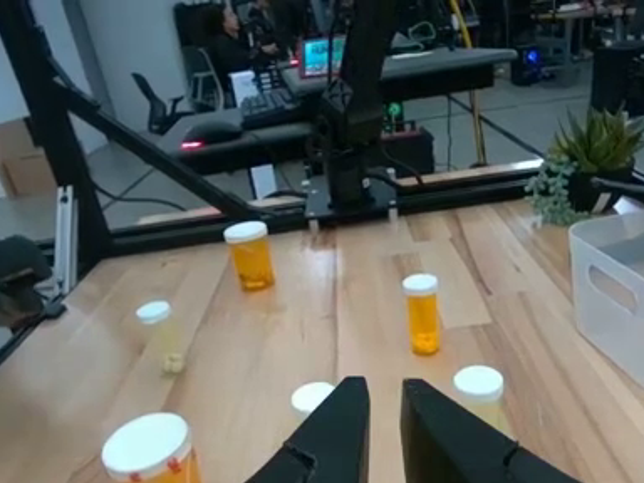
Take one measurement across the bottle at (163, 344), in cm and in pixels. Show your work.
True size: about 6.4 cm
Edges: (152, 302), (171, 373)
Size in pixels = sqrt((171 - 152)^2 + (373 - 302)^2) = 73 px
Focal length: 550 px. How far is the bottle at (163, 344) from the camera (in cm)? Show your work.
Depth = focal length * true size / size in pixels = 550 * 6.4 / 73 = 48.2 cm
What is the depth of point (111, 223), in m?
0.835
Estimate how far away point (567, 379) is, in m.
0.382
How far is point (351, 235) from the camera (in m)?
0.697
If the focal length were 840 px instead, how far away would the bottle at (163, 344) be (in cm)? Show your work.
Depth = focal length * true size / size in pixels = 840 * 6.4 / 73 = 73.6 cm
